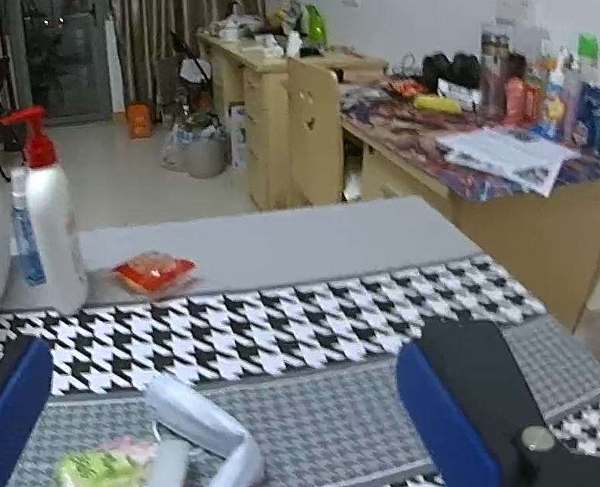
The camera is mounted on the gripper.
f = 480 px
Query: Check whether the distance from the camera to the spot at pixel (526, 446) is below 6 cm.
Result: No.
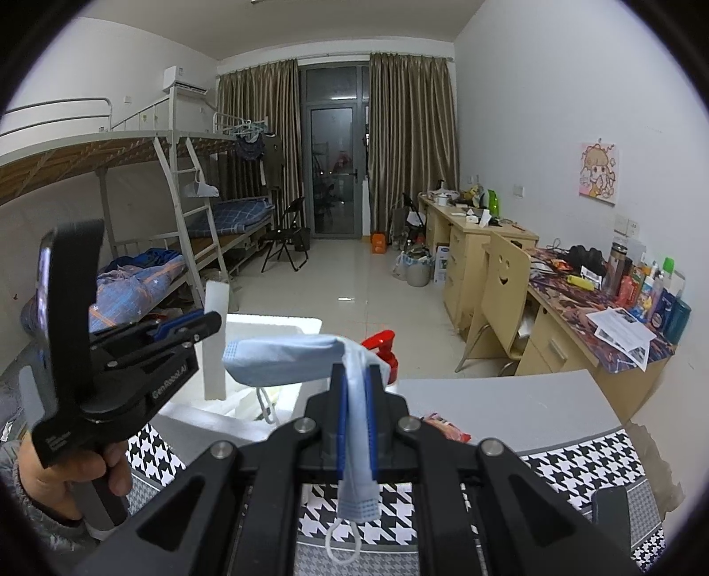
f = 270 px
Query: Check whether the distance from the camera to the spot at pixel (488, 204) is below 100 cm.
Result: No.
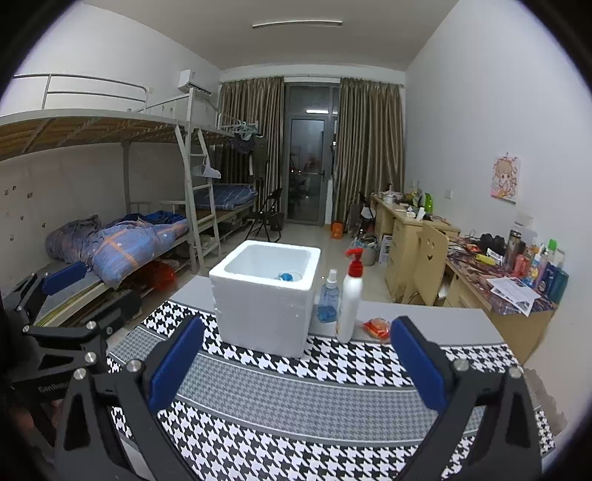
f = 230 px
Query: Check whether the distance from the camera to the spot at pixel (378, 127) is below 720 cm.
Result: Yes.
